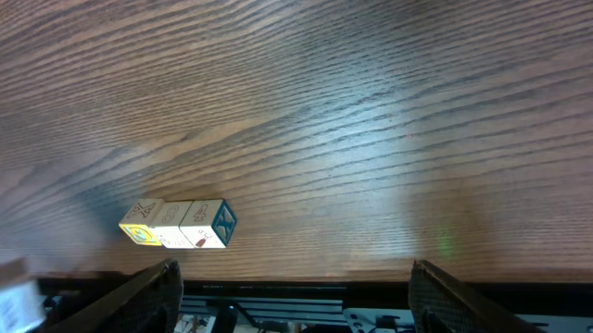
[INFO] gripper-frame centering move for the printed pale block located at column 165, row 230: 108 millimetres to the left; 82 millimetres down.
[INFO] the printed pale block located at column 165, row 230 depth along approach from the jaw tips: 131 millimetres.
